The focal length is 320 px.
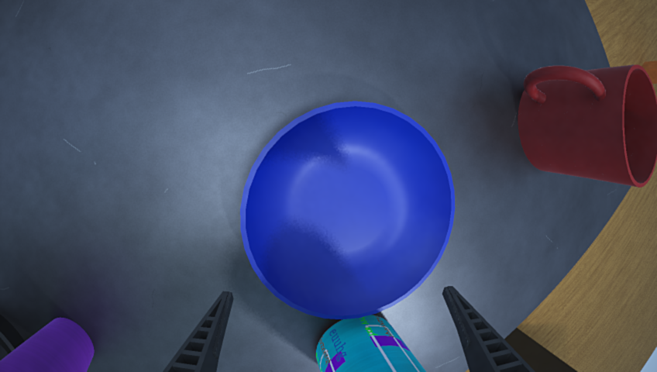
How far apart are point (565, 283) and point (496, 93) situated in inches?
58.47

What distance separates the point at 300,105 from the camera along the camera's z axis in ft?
0.644

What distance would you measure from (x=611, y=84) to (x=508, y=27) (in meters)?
0.110

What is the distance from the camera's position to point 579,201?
10.76 inches

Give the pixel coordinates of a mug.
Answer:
(590, 122)

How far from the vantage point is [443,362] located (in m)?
0.258

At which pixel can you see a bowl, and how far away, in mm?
(347, 210), 209 mm

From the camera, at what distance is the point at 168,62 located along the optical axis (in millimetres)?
173

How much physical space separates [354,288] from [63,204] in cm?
21.6

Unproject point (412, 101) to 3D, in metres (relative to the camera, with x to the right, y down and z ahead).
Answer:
(0.059, -0.060, 0.212)

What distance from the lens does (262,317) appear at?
0.212 m

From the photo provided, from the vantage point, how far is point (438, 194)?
0.205 m

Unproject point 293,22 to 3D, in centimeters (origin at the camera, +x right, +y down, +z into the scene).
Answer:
(-2.3, -10.7, 18.7)

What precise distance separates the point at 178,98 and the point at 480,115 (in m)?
0.220

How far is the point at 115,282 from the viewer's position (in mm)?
184

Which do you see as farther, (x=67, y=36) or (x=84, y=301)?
(x=84, y=301)

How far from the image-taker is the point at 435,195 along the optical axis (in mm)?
206

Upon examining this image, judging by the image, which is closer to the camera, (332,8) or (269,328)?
(332,8)
